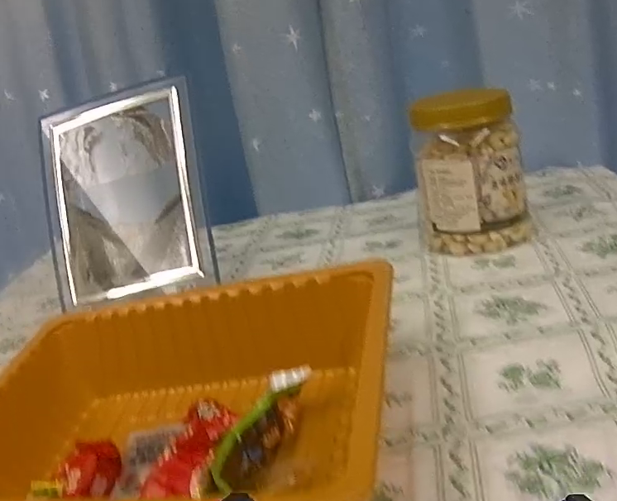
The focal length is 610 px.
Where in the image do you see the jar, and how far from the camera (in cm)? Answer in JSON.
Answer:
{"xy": [473, 174], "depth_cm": 52.1}

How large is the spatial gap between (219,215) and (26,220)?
33.7cm

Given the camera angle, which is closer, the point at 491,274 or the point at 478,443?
the point at 478,443

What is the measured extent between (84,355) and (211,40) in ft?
1.753

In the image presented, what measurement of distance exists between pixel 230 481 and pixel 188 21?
0.702 meters

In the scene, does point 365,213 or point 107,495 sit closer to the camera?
point 107,495

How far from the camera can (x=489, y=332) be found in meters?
0.411

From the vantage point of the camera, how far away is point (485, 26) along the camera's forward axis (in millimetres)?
746

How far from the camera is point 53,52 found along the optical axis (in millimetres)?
819

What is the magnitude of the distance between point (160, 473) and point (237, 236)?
20.03 inches

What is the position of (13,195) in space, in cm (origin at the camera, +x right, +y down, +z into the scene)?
(-47.3, -10.3, 91.3)

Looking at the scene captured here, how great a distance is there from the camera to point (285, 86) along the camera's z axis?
76.9 centimetres

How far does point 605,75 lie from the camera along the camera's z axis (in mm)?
736

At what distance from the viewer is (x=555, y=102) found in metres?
0.743

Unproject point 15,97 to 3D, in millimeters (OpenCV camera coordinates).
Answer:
(-448, -245, 849)

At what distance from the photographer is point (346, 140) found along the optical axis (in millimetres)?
802

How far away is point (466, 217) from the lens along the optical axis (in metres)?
0.537

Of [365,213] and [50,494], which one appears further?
[365,213]
